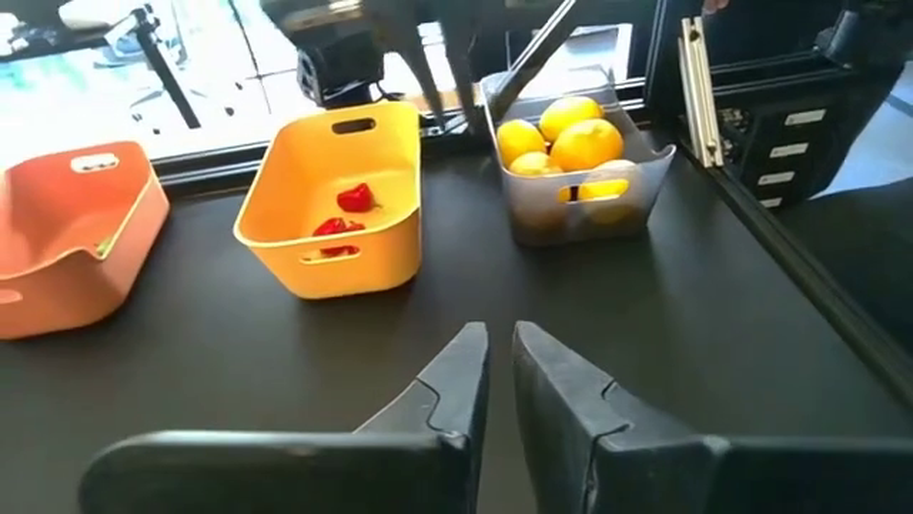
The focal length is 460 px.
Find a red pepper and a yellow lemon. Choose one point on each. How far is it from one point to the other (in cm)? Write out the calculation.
Red pepper: pixel (357, 199), depth: about 45.6 cm
Yellow lemon: pixel (521, 140), depth: about 44.2 cm
Gap in the image plane: about 16.9 cm
Depth gap = 45.6 - 44.2 = 1.4 cm
Straight-line distance = sqrt(gap in the image plane^2 + depth gap^2) = sqrt(16.9^2 + 1.4^2) = 17.0 cm
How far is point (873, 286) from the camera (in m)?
0.455
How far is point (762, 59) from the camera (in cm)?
56.4
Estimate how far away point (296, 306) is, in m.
0.393
